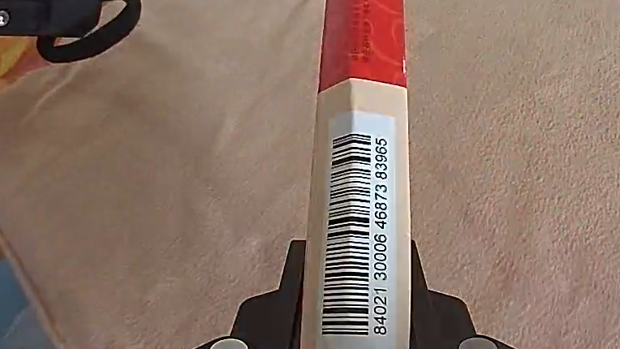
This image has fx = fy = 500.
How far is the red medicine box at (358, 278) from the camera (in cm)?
7.9
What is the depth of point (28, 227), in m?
0.223
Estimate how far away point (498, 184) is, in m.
0.230
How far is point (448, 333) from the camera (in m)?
0.079
